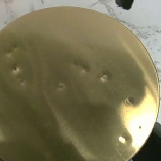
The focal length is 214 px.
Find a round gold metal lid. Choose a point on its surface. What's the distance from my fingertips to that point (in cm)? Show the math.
Where the fingertips would meet: at (63, 114), depth ~ 14.9 cm
Round gold metal lid: at (65, 95), depth ~ 8.8 cm
Ahead = object depth - fingertip depth = 8.8 - 14.9 = -6.1 cm
Right of the fingertips ~ 0.2 cm
Down from the fingertips ~ -1.6 cm
Straight-line distance = sqrt(ahead**2 + right**2 + down**2) = sqrt((-6.1)**2 + 0.2**2 + (-1.6)**2) = 6.3 cm
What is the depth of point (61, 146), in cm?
8.1
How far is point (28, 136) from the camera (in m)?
0.082
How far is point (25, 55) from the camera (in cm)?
9.4
